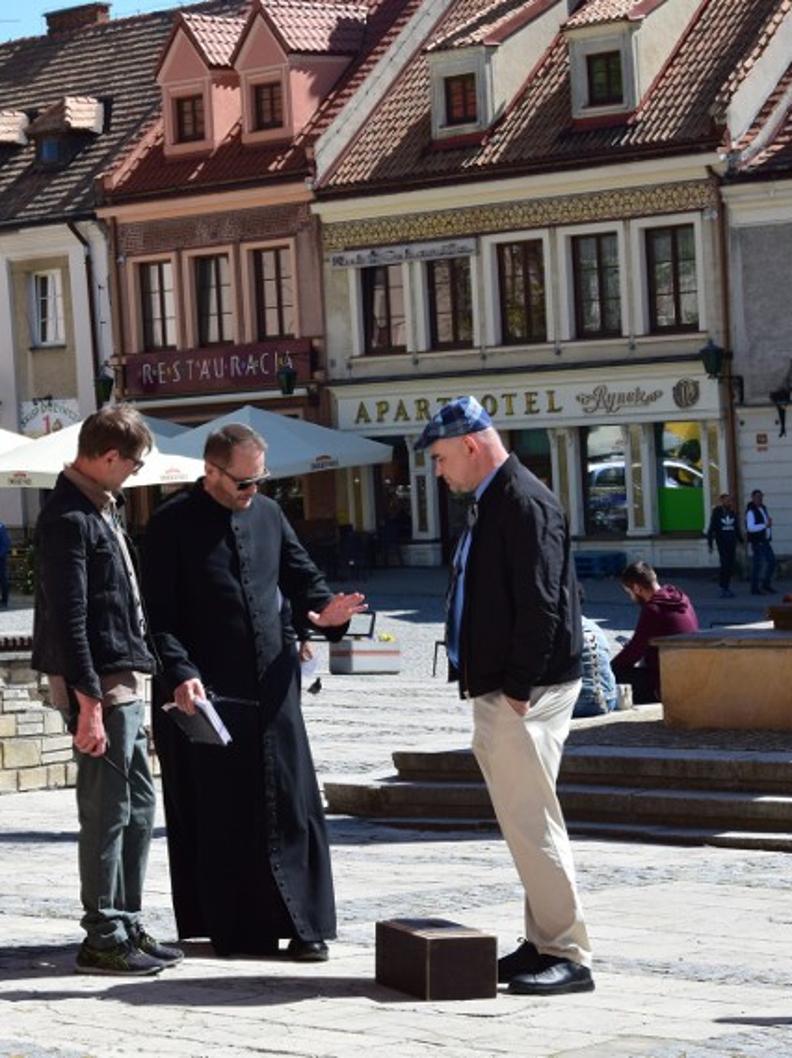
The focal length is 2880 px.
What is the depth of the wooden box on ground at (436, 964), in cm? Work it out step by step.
Opposite edges: (374, 959), (497, 959)
Physical size ~ 37.0 cm
Size in pixels = 497 - 374 = 123 px
Depth = focal length * physical size / size in pixels = 2880 * 37.0 / 123 = 866.3 cm
